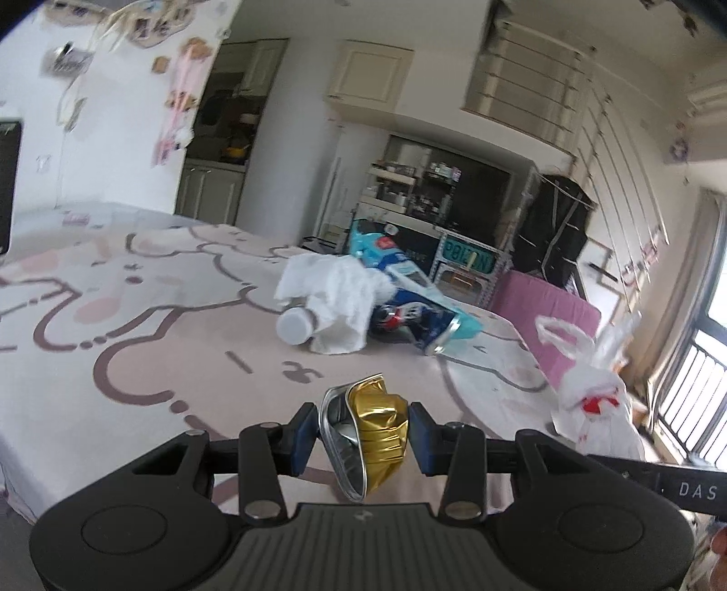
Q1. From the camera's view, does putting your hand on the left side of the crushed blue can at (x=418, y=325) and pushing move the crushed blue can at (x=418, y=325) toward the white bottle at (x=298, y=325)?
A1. no

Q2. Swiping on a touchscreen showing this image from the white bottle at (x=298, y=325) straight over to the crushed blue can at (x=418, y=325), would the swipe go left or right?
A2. right

